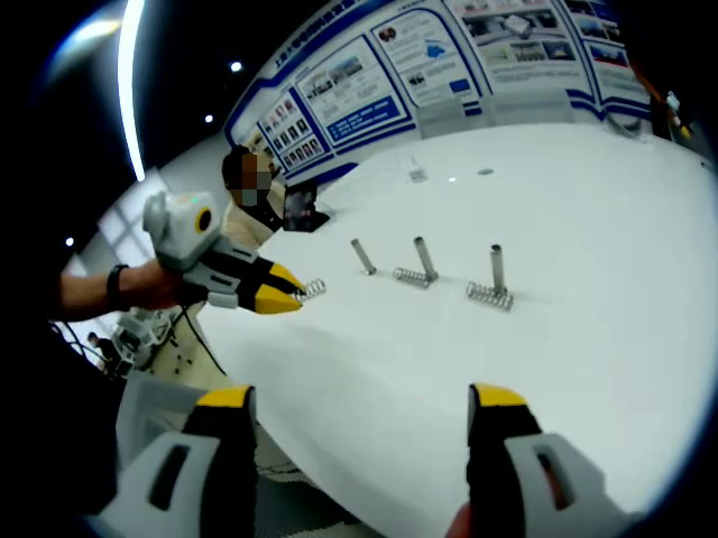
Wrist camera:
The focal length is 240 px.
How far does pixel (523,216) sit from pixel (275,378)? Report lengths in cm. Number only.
41.3
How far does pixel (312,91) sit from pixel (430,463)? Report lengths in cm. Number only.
312.8
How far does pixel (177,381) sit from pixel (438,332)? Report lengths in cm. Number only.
294.5
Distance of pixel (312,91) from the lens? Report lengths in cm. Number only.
209.8
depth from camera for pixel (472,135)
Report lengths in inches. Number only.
29.2
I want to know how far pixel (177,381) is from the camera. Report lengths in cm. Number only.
186.3
